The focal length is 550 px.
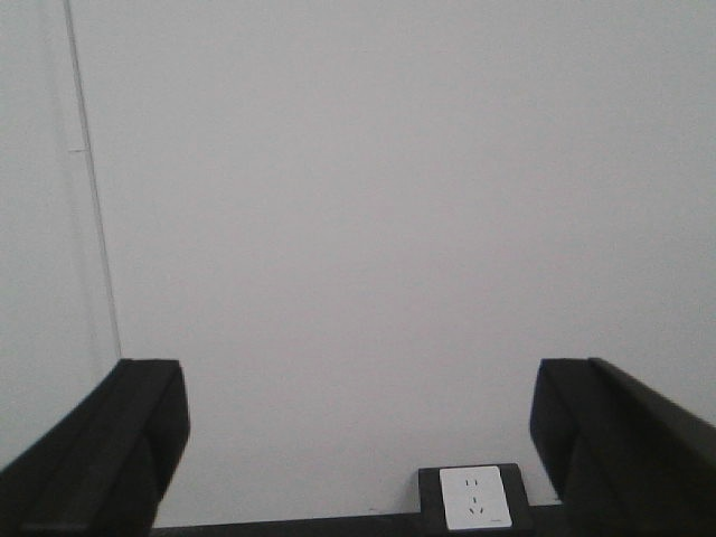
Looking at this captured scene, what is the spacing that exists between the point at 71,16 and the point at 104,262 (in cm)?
33.8

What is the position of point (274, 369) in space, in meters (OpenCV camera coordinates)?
(-0.120, 0.173, 0.810)

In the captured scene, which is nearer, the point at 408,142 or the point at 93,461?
the point at 93,461

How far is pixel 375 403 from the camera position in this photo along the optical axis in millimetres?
813

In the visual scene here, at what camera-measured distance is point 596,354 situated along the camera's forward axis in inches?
30.45

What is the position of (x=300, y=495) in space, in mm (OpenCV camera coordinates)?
(-84, 365, 834)

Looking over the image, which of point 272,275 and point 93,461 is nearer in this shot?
point 93,461

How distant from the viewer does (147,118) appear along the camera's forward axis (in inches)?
30.28

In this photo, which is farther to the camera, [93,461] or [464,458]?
[464,458]

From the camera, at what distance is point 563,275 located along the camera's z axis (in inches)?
30.71

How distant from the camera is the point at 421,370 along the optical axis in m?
0.804

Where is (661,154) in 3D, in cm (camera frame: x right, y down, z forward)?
(41.5, -13.2, 76.0)

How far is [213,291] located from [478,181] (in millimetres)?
407

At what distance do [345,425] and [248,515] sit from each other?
20.2cm

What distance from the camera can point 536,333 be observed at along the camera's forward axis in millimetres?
792

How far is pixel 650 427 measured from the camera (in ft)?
0.289

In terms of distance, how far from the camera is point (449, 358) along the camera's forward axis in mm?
801

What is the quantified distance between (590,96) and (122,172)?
0.651 metres

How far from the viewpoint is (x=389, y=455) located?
823 millimetres

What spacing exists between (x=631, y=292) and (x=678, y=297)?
0.065 m

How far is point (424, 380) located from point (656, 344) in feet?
1.083
